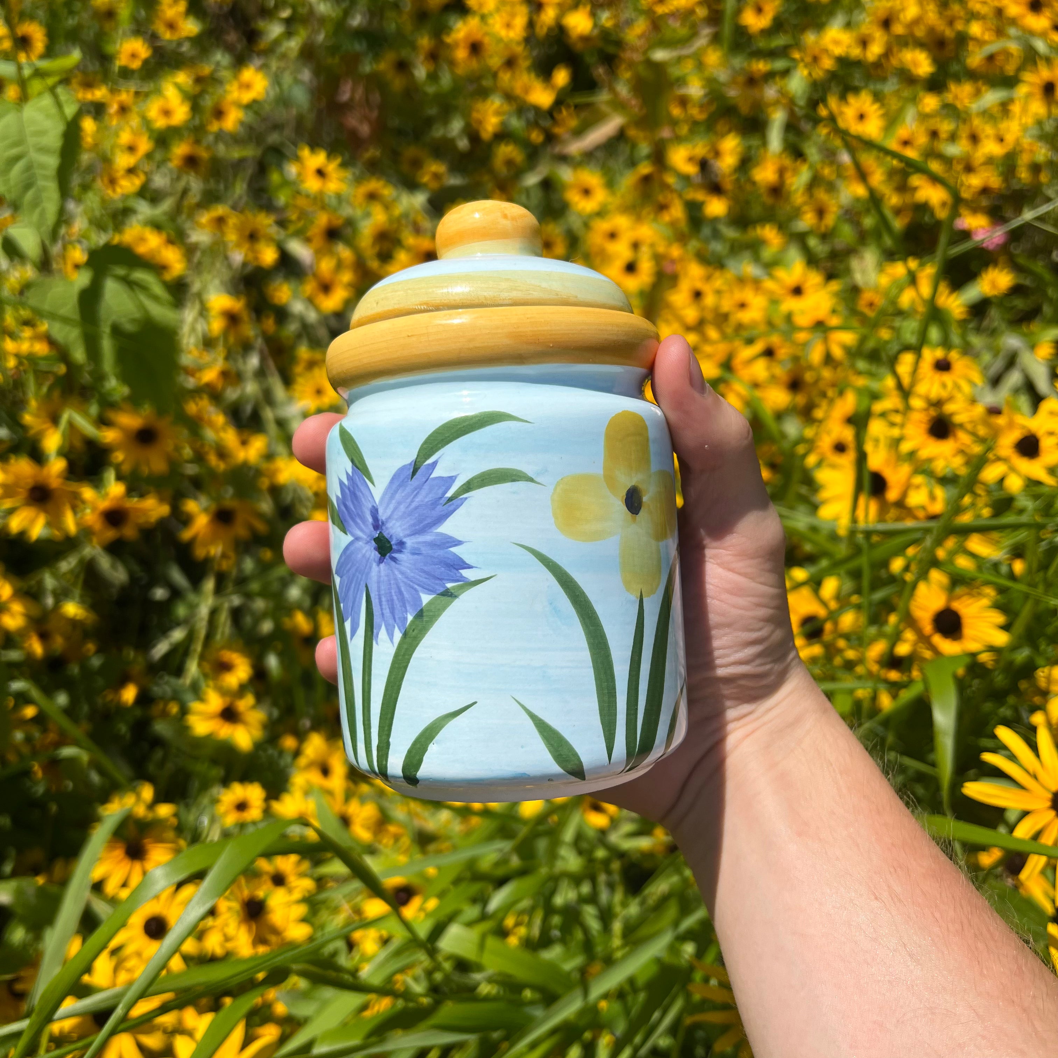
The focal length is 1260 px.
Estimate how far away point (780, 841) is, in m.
0.43
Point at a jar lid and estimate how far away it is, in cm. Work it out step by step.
Location: (489, 306)
Edges: (333, 341), (622, 296)
Size in pixels = √((622 − 333)² + (341 − 296)²) = 292 px
Physical size ≈ 8.4 cm
Distance = focal length × physical size ÷ size in pixels = 1260 × 8.4 ÷ 292 = 36.2 cm
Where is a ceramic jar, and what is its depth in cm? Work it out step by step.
Location: (500, 524)
Edges: (484, 202), (517, 799)
Size in pixels = √((517 − 484)² + (799 − 202)²) = 598 px
Physical size ≈ 17.0 cm
Distance = focal length × physical size ÷ size in pixels = 1260 × 17.0 ÷ 598 = 35.8 cm
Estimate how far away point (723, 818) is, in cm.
45.6
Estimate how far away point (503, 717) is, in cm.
35.0
